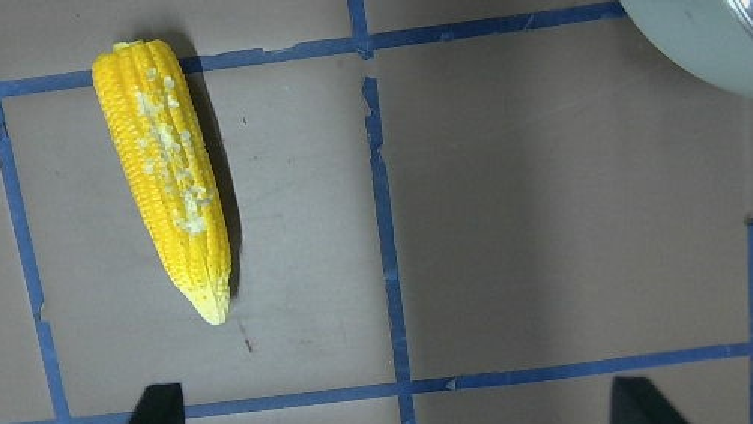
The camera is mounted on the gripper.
[request] Not the length, the width: how wide is the corn seen at (139,80)?
[reply] Probably around 4.7cm.
[request] The corn seen at (139,80), length end to end?
[reply] Best guess, 18.1cm.
